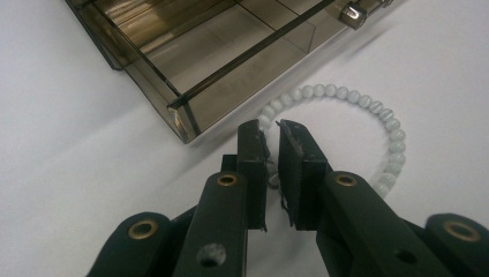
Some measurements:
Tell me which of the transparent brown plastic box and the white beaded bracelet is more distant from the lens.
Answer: the transparent brown plastic box
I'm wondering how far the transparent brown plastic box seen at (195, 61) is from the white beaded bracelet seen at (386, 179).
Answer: 11.0 cm
